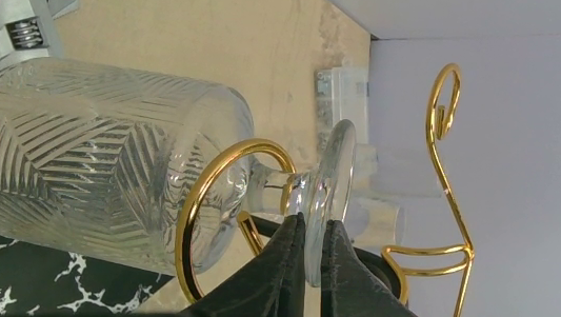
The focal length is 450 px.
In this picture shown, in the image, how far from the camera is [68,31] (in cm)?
36.2

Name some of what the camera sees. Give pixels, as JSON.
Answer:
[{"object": "wine glass", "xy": [98, 162]}, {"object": "rack", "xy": [246, 144]}]

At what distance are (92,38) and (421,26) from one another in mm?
674

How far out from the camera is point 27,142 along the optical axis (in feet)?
0.462

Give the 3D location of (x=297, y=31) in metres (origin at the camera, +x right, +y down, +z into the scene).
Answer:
(0.027, -0.189, 0.669)

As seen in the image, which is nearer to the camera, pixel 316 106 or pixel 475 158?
pixel 316 106

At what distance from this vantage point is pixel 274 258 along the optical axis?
0.342ft

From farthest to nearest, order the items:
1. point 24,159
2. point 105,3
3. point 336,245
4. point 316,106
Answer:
point 316,106 > point 105,3 > point 24,159 > point 336,245

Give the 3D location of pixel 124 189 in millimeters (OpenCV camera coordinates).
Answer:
(-43, 9, 135)

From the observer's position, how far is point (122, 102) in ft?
0.477

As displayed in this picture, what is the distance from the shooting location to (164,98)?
0.145 m

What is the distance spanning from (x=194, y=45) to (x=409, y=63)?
2.058ft

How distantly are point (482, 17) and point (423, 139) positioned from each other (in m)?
0.287

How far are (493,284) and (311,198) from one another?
0.891m

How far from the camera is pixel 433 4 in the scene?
73.6 cm

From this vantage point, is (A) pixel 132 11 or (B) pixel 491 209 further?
(B) pixel 491 209

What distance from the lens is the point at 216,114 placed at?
14.4 centimetres

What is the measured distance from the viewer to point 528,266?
850 millimetres
